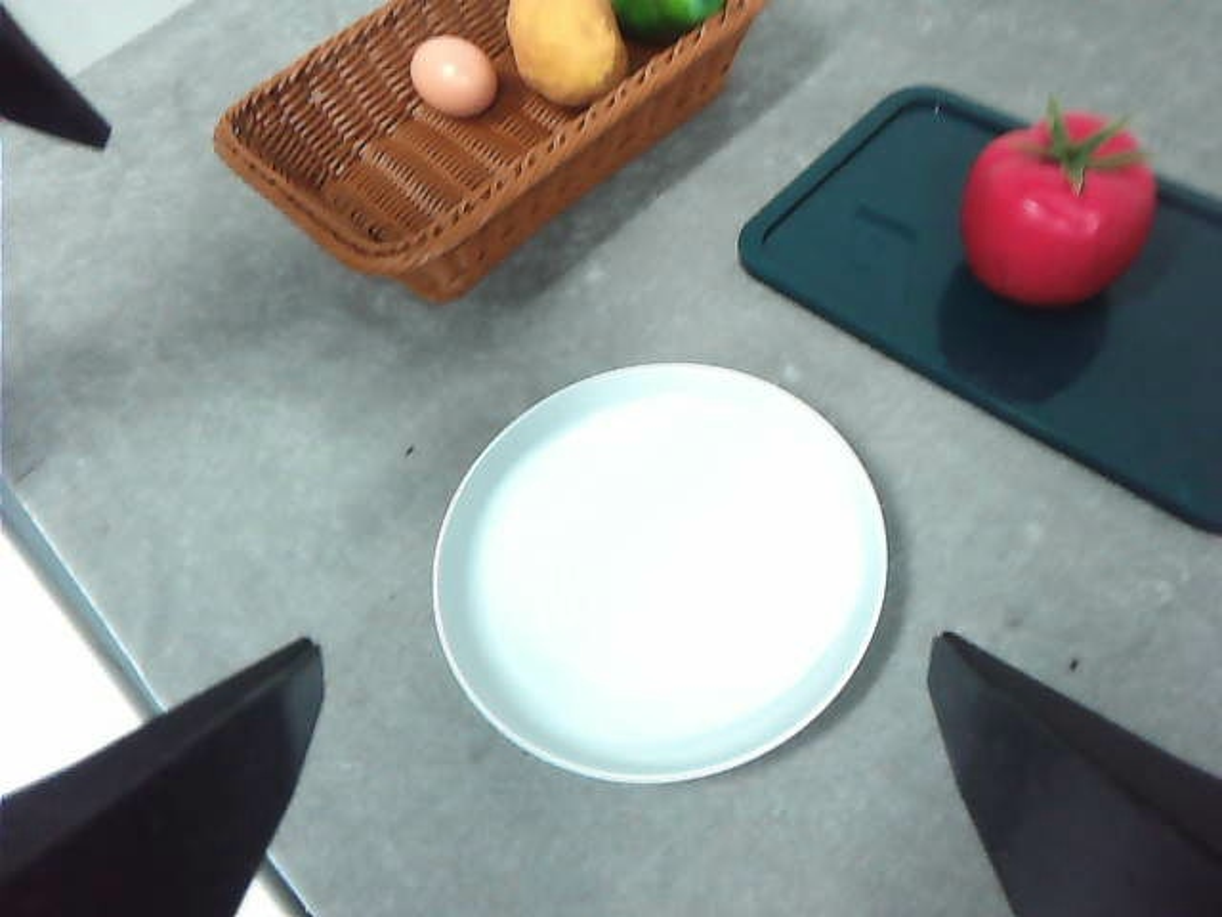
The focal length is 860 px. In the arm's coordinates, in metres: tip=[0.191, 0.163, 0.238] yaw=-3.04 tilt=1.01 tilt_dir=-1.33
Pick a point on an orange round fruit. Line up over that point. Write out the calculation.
Orange round fruit: pixel (568, 42)
Going straight down, the gripper lands at: (756, 909)
Offset right in the picture ≈ -0.059 m
Offset up in the picture ≈ 0.399 m
Picture right, in the arm's axes = (cos(yaw), sin(yaw)) = (cos(-3.04), sin(-3.04)) = (-0.995, -0.101)
Picture up, in the arm's axes = (-sin(yaw), cos(yaw)) = (0.101, -0.995)
Move = offset right × picture right + offset up × picture up = -0.059 × (-0.995, -0.101) + 0.399 × (0.101, -0.995) = (0.099, -0.391) m
Goal = tip + move = (0.191, 0.163) + (0.099, -0.391) = (0.290, -0.228) m
Length of the move = √(0.099² + (-0.391)²) = 0.403 m
Lined up already (within 0.02 m)? 0.403 ≥ 0.02, so no
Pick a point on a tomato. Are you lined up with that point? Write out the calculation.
Tomato: pixel (1054, 213)
Going straight down, the gripper lands at: (756, 909)
Offset right in the picture ≈ 0.146 m
Offset up in the picture ≈ 0.236 m
Picture right, in the arm's axes = (cos(yaw), sin(yaw)) = (cos(-3.04), sin(-3.04)) = (-0.995, -0.101)
Picture up, in the arm's axes = (-sin(yaw), cos(yaw)) = (0.101, -0.995)
Move = offset right × picture right + offset up × picture up = 0.146 × (-0.995, -0.101) + 0.236 × (0.101, -0.995) = (-0.121, -0.250) m
Goal = tip + move = (0.191, 0.163) + (-0.121, -0.250) = (0.070, -0.087) m
Length of the move = √((-0.121)² + (-0.250)²) = 0.278 m
Lined up (within 0.02 m)? 0.278 ≥ 0.02, so no
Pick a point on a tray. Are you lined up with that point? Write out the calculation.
Tray: pixel (898, 268)
Going straight down, the gripper lands at: (756, 909)
Offset right in the picture ≈ 0.094 m
Offset up in the picture ≈ 0.276 m
Picture right, in the arm's axes = (cos(yaw), sin(yaw)) = (cos(-3.04), sin(-3.04)) = (-0.995, -0.101)
Picture up, in the arm's axes = (-sin(yaw), cos(yaw)) = (0.101, -0.995)
Move = offset right × picture right + offset up × picture up = 0.094 × (-0.995, -0.101) + 0.276 × (0.101, -0.995) = (-0.066, -0.284) m
Goal = tip + move = (0.191, 0.163) + (-0.066, -0.284) = (0.125, -0.121) m
Length of the move = √((-0.066)² + (-0.284)²) = 0.292 m
Lined up (within 0.02 m)? 0.292 ≥ 0.02, so no
